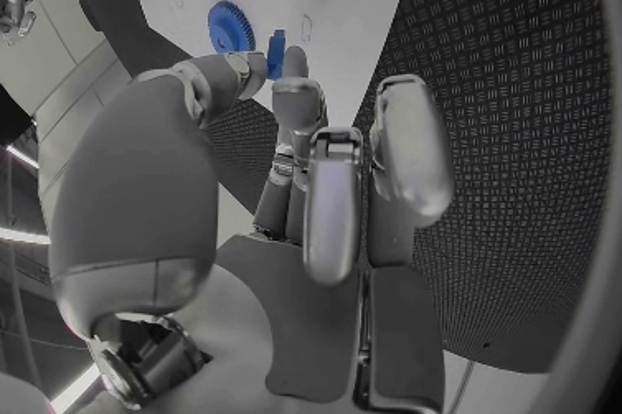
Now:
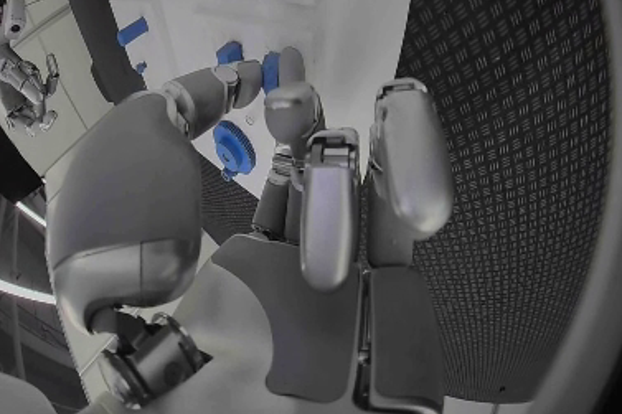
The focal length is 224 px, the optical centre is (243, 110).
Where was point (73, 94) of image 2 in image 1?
[57, 23]
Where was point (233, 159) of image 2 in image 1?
[229, 42]
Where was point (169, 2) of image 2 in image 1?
out of view
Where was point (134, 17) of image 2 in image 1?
out of view
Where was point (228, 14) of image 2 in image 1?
out of view
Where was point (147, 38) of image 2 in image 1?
out of view
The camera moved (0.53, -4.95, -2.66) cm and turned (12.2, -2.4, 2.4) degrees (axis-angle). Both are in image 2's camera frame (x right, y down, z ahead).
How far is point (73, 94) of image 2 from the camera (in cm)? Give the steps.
Same point in image 1: (57, 23)
Lens distortion: too large to triangulate
Estimated depth: about 133.2 cm
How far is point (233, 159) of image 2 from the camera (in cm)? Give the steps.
Same point in image 1: (229, 42)
Lens distortion: too large to triangulate
Estimated depth: about 24.2 cm
